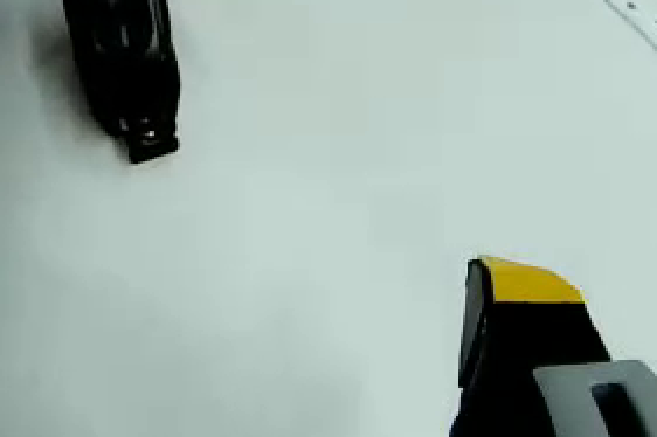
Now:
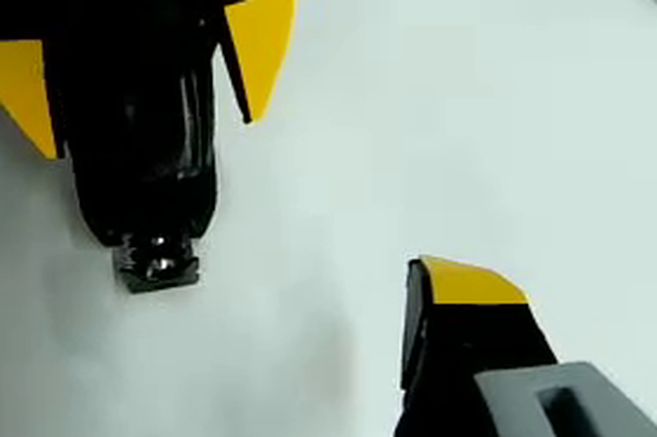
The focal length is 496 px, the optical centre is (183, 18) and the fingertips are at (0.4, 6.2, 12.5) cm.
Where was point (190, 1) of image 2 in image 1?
out of view
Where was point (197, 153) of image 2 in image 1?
[167, 39]
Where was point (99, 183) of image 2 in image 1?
[103, 74]
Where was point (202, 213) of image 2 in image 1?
[172, 94]
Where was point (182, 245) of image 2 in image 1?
[162, 120]
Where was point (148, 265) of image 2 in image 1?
[141, 136]
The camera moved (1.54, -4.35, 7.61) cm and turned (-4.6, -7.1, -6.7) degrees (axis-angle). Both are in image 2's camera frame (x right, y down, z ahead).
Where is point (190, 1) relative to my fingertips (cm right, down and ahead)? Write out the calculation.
Same point in image 1: out of view, so can't triangulate
Depth ≈ 13.1 cm
Right of the camera = (x - centre x) × depth / focal length = (190 - 183) × 13.1 / 496 = 0.2 cm
Down from the camera = (y - centre y) × depth / focal length = (1 - 18) × 13.1 / 496 = -0.4 cm
Offset = (right, down, depth) - fingertips = (0.2, -0.4, 13.1) - (0.4, 6.2, 12.5) = (-0.2, -6.6, 0.6) cm
Between the fingers? no
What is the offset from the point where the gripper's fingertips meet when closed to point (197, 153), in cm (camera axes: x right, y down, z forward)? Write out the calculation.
Same point in image 1: (167, 39)
Lens distortion: small
Corrected for the turn = (167, 39) rotated by (4.6, 7.1, 6.7) degrees = (228, 1)
Disparity in y = 1 - 153 = -152 px
Pixels from centre = 1 - 18 = -17 px
Depth = (focal length × move down - pixels from centre × move ahead) / disparity = (496 × (-4.35) - (-17) × 7.61) / (-152) = (-2157.6 - (-129.37)) / (-152) = -2028.23 / (-152) = 13.3 cm
Right of the camera = (x - centre x) × depth / focal length = (197 - 183) × 13.3 / 496 = 0.4 cm
Down from the camera = (y - centre y) × depth / focal length = (153 - 18) × 13.3 / 496 = 3.6 cm
Offset = (right, down, depth) - fingertips = (0.4, 3.6, 13.3) - (0.4, 6.2, 12.5) = (0.0, -2.6, 0.8) cm
Between the fingers? no
